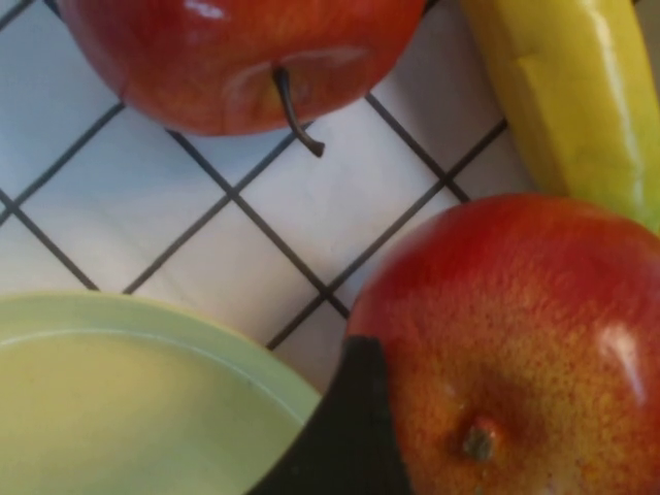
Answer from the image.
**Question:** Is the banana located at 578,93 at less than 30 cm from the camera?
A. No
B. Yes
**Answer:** B. Yes

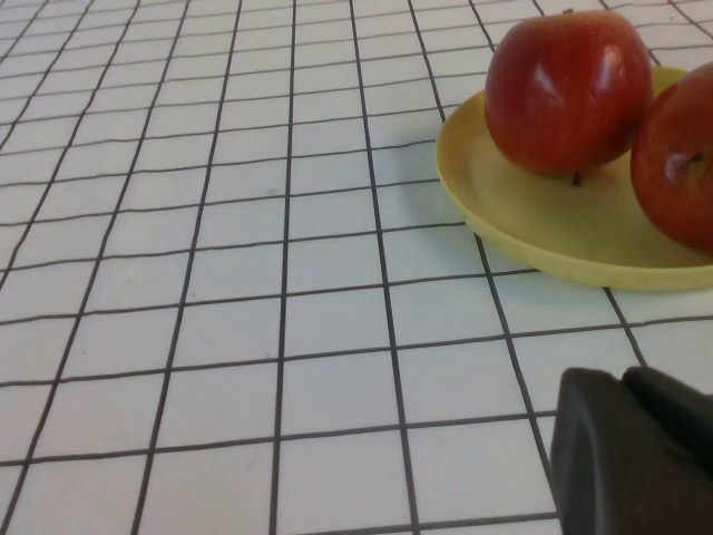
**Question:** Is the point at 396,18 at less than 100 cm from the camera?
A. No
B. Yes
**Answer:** B. Yes

